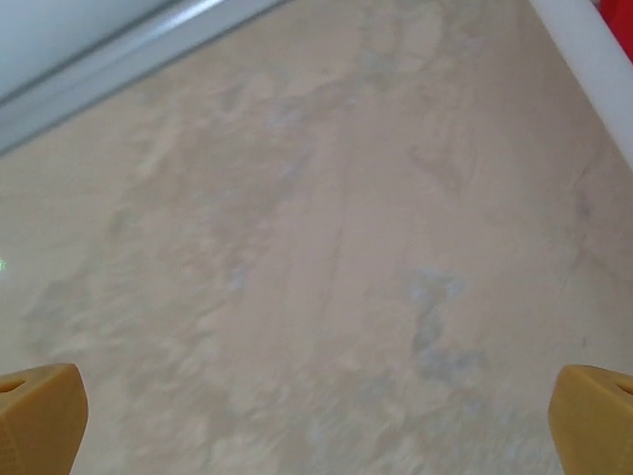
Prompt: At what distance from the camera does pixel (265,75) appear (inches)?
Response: 11.7 in

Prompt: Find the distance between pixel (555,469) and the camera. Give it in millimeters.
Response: 223 mm

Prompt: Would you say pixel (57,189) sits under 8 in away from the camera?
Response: no

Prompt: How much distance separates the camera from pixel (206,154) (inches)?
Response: 12.1 in

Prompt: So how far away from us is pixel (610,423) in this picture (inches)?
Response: 3.1 in

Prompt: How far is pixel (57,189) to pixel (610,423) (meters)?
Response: 0.365 m

